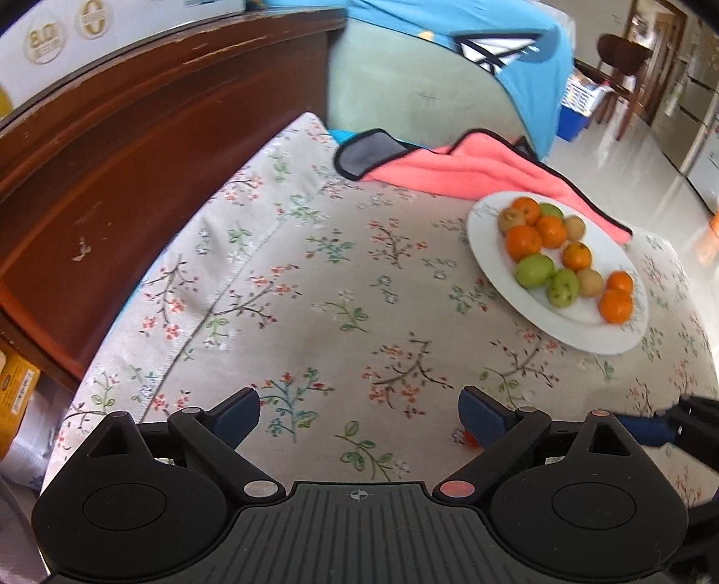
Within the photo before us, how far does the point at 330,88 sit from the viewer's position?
1.317ft

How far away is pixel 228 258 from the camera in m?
0.25

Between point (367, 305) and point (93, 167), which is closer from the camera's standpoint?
point (93, 167)

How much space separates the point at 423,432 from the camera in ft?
0.62

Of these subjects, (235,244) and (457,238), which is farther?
(457,238)

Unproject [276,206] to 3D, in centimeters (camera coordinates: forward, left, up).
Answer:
(29.2, 7.7, 9.6)

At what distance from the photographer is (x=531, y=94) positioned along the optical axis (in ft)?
1.01

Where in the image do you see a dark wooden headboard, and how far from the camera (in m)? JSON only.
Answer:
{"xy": [135, 157], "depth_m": 0.168}

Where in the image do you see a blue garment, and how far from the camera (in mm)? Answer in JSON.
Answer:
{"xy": [494, 45], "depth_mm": 279}

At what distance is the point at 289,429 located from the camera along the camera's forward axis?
18.4cm

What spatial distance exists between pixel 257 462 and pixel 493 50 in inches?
18.27

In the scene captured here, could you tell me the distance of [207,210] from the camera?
240mm

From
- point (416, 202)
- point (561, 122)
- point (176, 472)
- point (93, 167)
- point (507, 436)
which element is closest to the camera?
point (176, 472)

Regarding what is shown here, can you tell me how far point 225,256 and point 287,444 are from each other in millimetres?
153

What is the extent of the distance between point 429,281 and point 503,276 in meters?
0.06

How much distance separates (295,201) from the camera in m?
0.31

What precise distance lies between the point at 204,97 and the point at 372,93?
0.883 feet

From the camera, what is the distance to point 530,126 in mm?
340

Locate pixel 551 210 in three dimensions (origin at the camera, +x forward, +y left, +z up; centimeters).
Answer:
(29.1, -19.4, 10.2)
